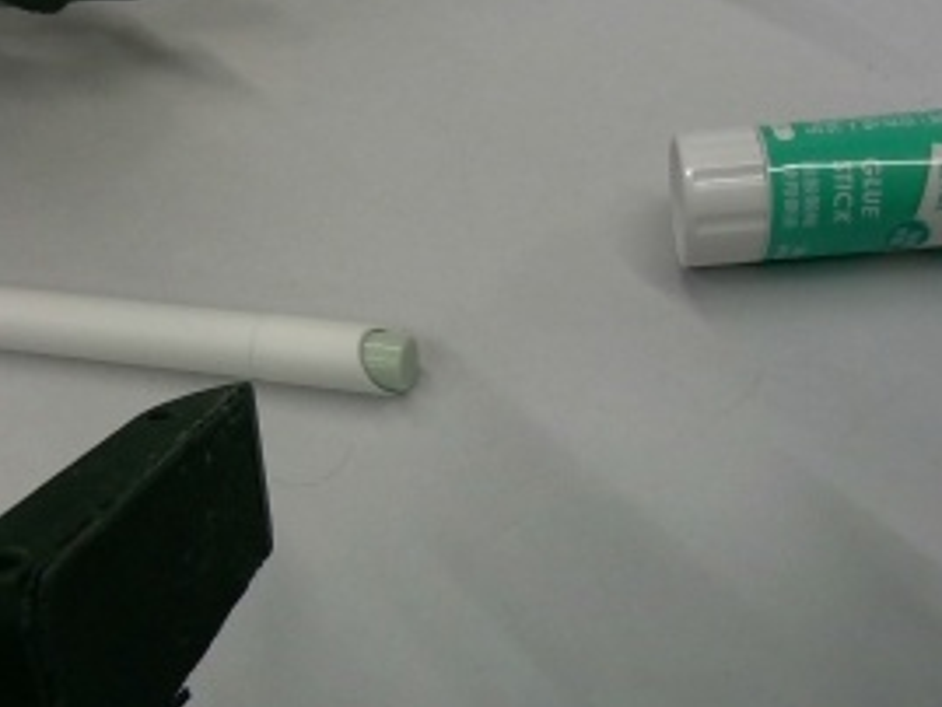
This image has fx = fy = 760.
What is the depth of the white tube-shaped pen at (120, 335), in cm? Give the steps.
Actual size ≈ 1.1 cm
Opposite edges: (118, 360), (124, 301)
Apparent size = sqrt((124 - 118)^2 + (360 - 301)^2) = 59 px
Depth = focal length * actual size / apparent size = 760 * 1.1 / 59 = 14.2 cm
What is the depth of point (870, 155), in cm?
13.0
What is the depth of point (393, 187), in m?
0.168
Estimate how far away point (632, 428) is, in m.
0.134
